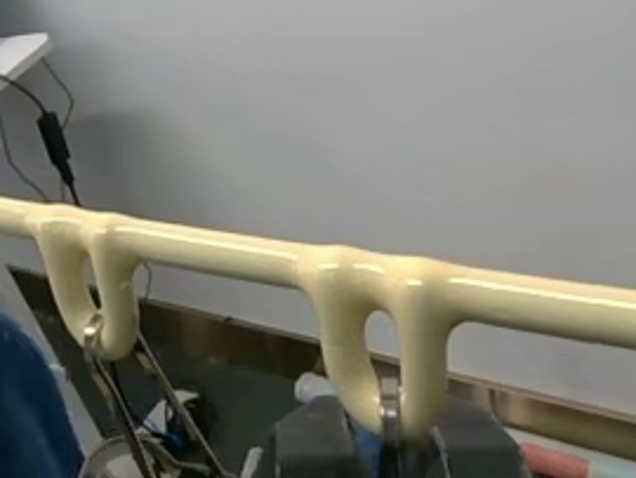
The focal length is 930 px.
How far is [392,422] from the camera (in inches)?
3.50

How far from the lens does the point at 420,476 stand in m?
0.08

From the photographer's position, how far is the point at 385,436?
0.289 ft

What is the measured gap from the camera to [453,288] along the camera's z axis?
0.08 meters

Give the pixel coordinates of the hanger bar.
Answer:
(601,328)

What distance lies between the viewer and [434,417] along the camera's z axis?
84mm

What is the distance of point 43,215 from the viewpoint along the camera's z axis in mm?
105
